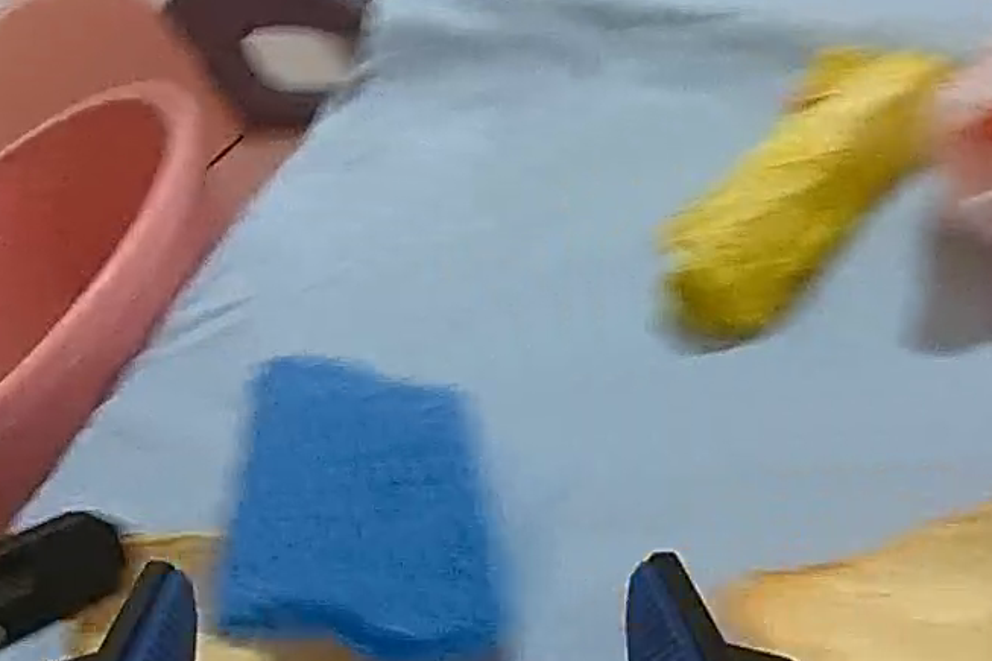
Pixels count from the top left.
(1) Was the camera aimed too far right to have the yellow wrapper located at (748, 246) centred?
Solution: no
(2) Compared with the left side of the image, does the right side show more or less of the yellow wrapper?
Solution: more
